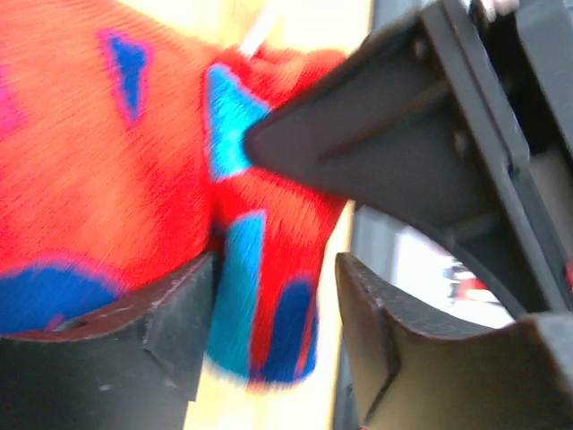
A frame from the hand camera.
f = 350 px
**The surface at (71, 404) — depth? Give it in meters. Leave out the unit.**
0.066

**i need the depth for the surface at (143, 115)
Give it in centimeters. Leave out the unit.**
11.6

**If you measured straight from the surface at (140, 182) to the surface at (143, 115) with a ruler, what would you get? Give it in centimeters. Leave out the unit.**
2.2

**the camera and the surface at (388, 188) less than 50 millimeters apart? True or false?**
False.

